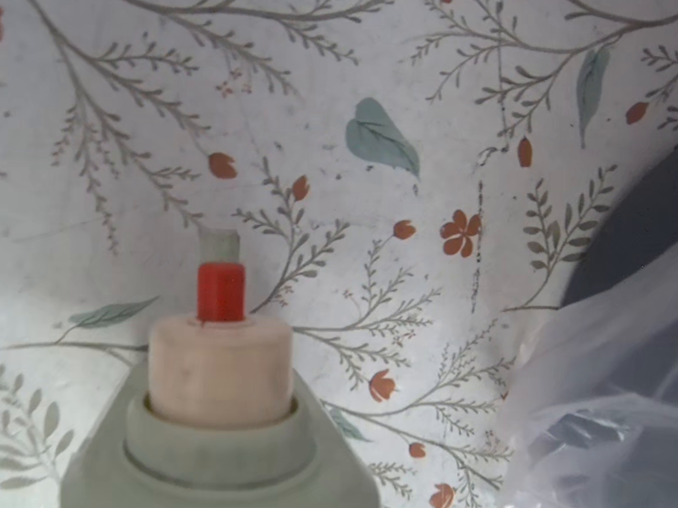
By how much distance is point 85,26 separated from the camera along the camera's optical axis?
11.8cm

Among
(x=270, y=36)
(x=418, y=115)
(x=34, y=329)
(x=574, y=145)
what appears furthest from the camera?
(x=574, y=145)

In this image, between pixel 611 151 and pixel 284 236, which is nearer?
pixel 284 236

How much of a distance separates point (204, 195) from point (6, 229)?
0.200 feet

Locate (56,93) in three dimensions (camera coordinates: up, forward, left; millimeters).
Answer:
(45, 116, 83)

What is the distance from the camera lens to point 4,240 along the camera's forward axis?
0.367 ft

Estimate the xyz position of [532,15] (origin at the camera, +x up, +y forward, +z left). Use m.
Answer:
(0.077, 0.180, -0.063)

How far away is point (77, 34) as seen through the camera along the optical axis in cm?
11.7

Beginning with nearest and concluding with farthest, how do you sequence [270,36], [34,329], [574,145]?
1. [34,329]
2. [270,36]
3. [574,145]

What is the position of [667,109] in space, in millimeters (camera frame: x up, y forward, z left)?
(51, 209, -120)

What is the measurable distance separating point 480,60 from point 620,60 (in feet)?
0.196

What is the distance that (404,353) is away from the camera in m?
0.171

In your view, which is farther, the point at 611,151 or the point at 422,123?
the point at 611,151

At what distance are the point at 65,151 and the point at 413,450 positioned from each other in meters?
0.159

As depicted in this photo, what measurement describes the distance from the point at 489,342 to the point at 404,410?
42 millimetres

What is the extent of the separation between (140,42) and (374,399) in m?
0.139

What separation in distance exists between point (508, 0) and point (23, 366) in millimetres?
199

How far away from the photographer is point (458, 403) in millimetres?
182

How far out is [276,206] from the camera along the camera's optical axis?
0.146 metres

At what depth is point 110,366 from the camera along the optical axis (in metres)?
0.127

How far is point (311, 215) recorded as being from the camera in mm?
151

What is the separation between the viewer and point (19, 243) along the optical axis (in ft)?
0.373
